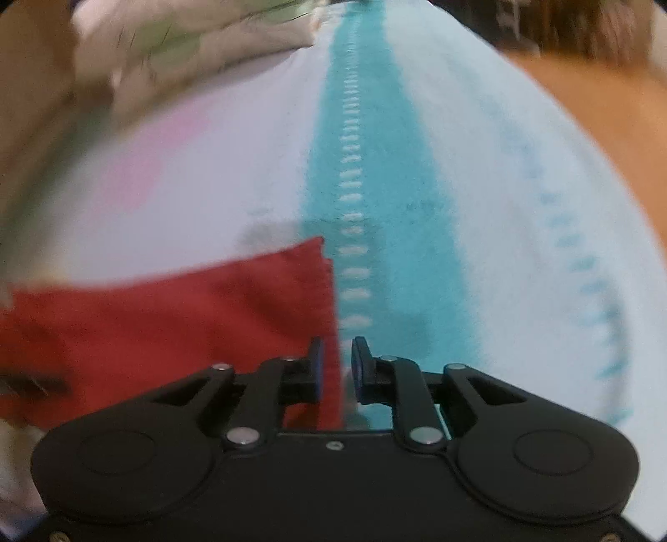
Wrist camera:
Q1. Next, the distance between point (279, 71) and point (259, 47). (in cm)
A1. 13

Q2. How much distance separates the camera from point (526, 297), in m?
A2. 0.16

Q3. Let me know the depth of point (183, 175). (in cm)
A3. 33

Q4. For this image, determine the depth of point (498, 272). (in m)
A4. 0.17

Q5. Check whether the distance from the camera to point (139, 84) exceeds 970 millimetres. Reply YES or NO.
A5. NO

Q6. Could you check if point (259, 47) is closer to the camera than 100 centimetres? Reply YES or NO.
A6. YES

